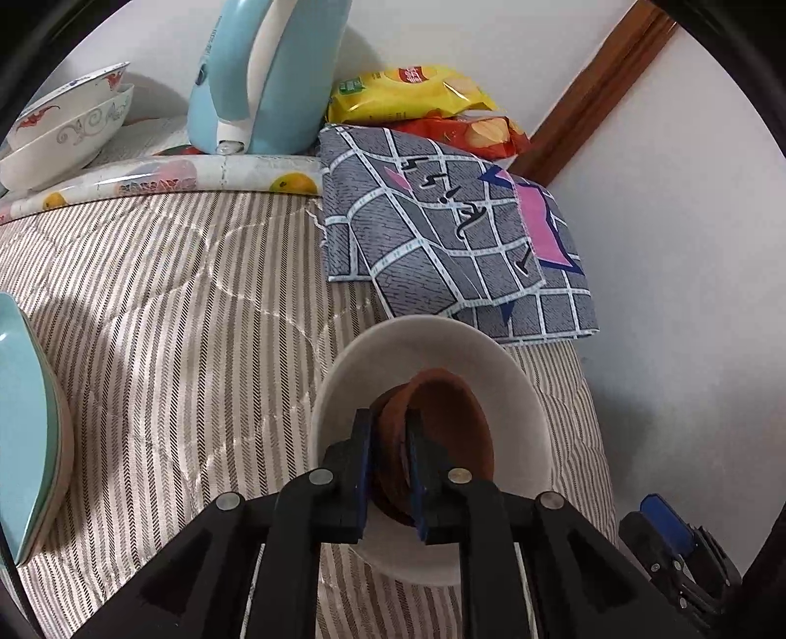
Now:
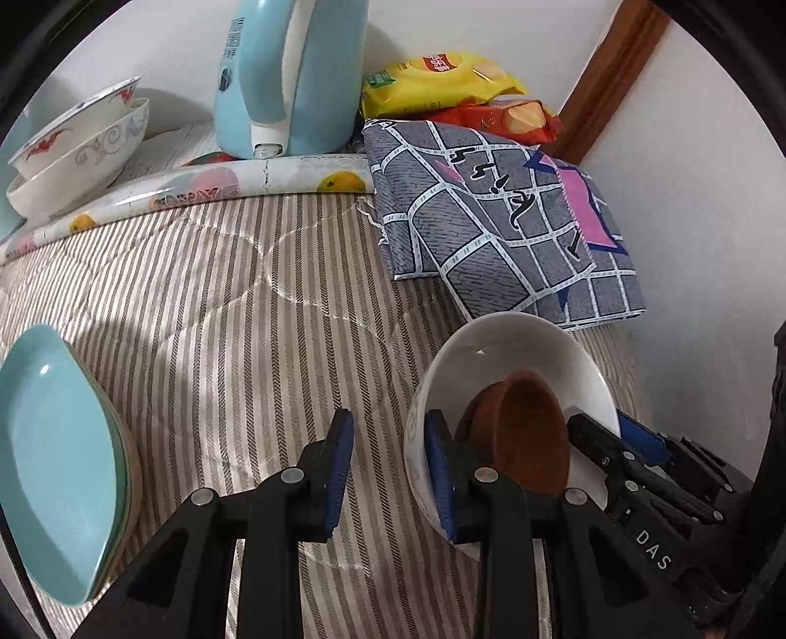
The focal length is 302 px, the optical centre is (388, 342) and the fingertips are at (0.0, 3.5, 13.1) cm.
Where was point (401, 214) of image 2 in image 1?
[342, 216]
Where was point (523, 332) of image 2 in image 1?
[443, 335]
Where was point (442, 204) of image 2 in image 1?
[380, 208]
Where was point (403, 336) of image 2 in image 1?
[330, 336]
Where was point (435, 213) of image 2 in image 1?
[372, 216]
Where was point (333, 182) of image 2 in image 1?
[286, 182]
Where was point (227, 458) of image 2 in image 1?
[150, 439]
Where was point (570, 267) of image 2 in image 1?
[517, 282]
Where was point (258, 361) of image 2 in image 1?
[188, 348]
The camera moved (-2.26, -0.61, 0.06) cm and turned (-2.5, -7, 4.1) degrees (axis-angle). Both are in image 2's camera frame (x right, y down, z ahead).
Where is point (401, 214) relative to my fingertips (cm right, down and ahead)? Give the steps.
In image 1: (342, 216)
Lens distortion: too large to triangulate
Depth ≈ 18.8 cm
Right of the camera ≈ 0.9 cm
Down from the camera ≈ -8.5 cm
From the fingertips = (right, down, depth) - fingertips = (0.9, -8.5, 18.8) - (0.0, 3.5, 13.1) = (0.9, -12.0, 5.7) cm
Between the fingers? no
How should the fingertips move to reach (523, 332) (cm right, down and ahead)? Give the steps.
In image 1: (443, 335)
Lens distortion: too large to triangulate
Depth ≈ 14.5 cm
Right of the camera ≈ 7.0 cm
Down from the camera ≈ -0.5 cm
From the fingertips = (right, down, depth) - fingertips = (7.0, -0.5, 14.5) - (0.0, 3.5, 13.1) = (7.0, -4.0, 1.4) cm
Between the fingers? no
